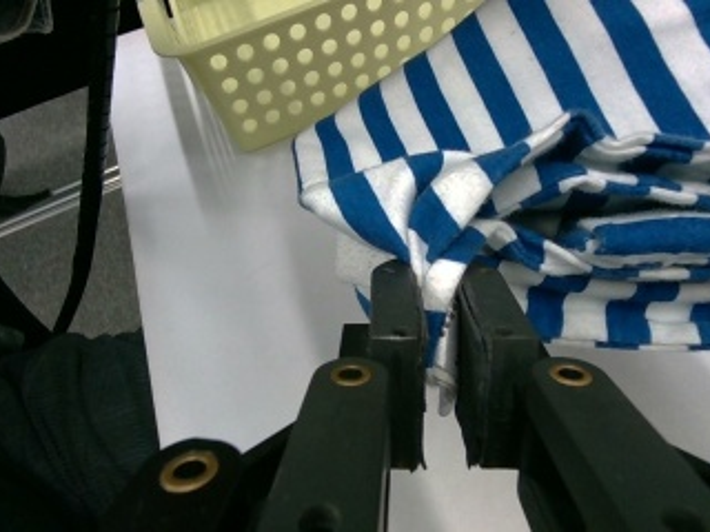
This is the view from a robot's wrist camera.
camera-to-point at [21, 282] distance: 121.1 centimeters
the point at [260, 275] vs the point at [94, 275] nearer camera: the point at [260, 275]
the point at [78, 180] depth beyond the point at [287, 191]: 105.7 centimeters
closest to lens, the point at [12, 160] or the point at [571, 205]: the point at [571, 205]
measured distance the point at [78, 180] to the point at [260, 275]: 130.9 centimeters
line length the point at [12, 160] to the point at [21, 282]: 48.8 centimeters
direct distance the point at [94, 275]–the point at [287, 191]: 105.1 centimeters
